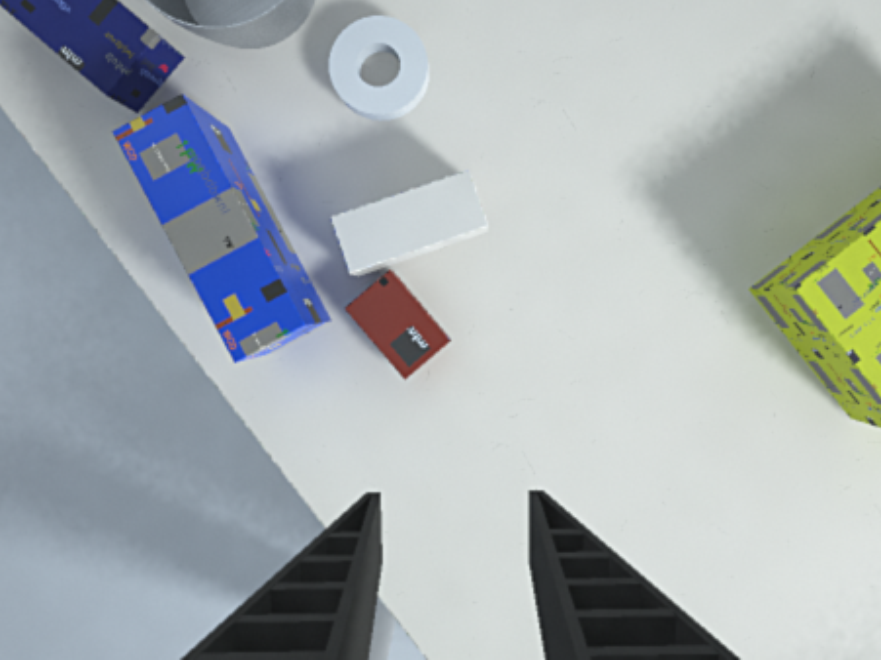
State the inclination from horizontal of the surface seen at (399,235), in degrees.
0°
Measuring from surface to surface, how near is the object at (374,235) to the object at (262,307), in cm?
3.3 centimeters
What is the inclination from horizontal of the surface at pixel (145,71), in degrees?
90°
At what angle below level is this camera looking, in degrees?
87°
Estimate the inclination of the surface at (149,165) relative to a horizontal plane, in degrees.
0°
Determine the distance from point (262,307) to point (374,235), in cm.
9.2 centimeters
